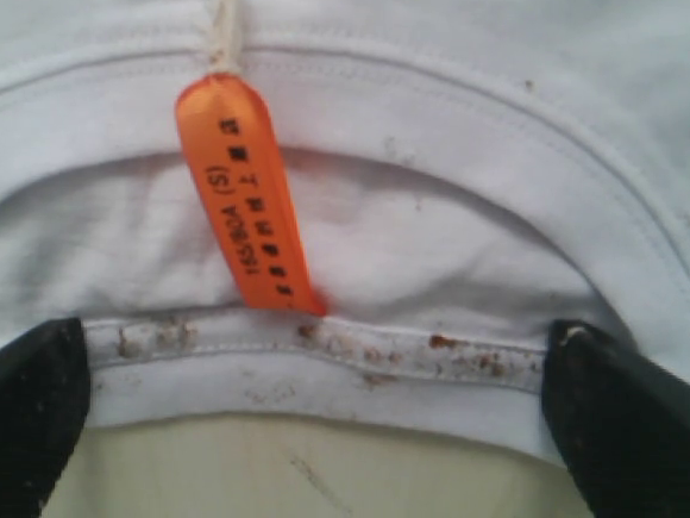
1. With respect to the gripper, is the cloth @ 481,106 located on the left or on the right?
right
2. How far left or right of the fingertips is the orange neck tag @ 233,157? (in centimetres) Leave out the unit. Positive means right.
-1.5
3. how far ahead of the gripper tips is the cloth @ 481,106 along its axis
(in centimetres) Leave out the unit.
0.6
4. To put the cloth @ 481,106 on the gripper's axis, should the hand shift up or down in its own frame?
up
